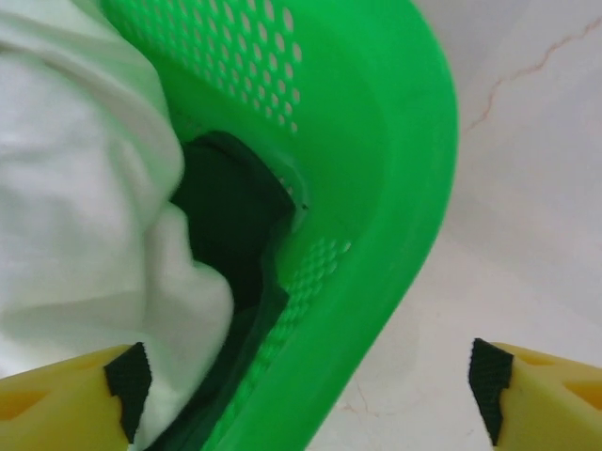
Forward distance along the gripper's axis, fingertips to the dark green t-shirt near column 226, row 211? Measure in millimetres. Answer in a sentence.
Counting only the direction the gripper points, the dark green t-shirt near column 226, row 211 is ahead of the jaw tips by 92 millimetres.
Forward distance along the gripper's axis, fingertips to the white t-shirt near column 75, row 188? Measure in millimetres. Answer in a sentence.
Counting only the direction the gripper points, the white t-shirt near column 75, row 188 is ahead of the jaw tips by 42 millimetres.
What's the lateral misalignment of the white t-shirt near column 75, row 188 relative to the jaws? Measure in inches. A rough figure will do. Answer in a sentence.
Laterally, the white t-shirt near column 75, row 188 lies away from the gripper tips by 3 inches left.
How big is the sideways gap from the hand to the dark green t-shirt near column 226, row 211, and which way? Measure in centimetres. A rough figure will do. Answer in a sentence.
Lining my fingers up with the dark green t-shirt near column 226, row 211 takes a sideways move of 4 centimetres left.
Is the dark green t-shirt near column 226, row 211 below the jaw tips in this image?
No.
